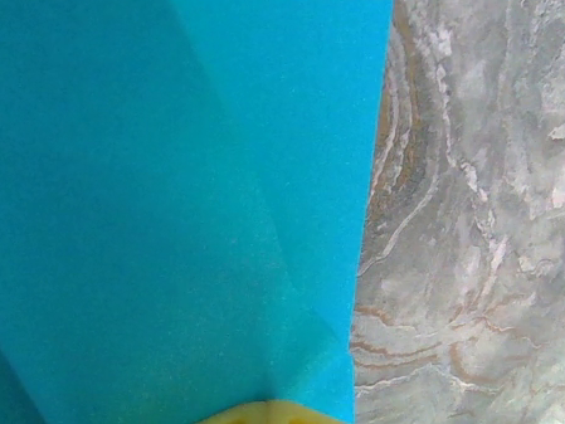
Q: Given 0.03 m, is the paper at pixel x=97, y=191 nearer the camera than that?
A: No
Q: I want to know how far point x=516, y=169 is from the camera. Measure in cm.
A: The camera is 12.5 cm from point x=516, y=169.
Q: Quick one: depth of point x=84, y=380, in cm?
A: That's 6.4 cm.
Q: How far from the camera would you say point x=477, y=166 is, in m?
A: The camera is 0.113 m from point x=477, y=166.
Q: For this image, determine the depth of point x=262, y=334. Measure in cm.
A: Its depth is about 8.1 cm.
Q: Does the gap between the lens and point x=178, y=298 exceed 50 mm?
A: Yes
